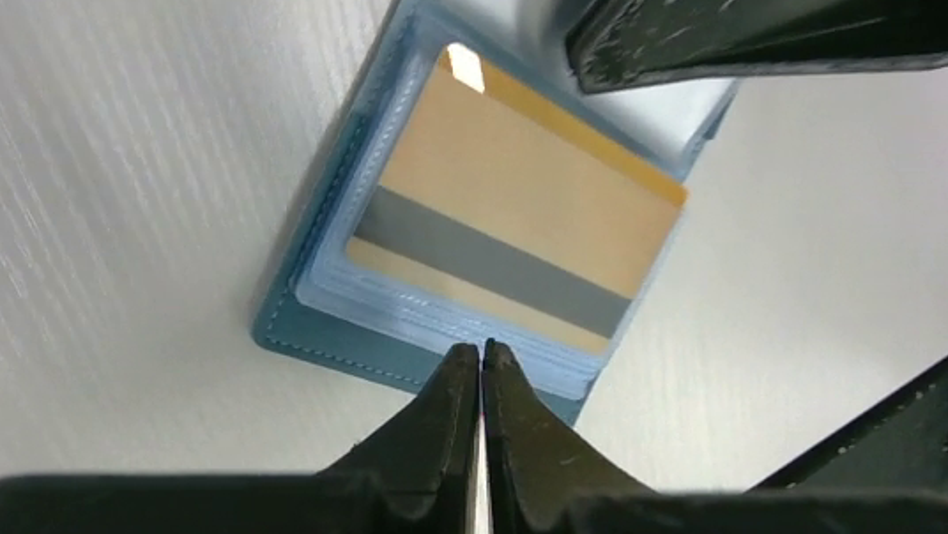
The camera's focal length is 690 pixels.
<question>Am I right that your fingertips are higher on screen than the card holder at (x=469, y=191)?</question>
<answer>no</answer>
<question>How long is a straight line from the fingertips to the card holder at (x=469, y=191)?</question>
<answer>4.3 centimeters</answer>
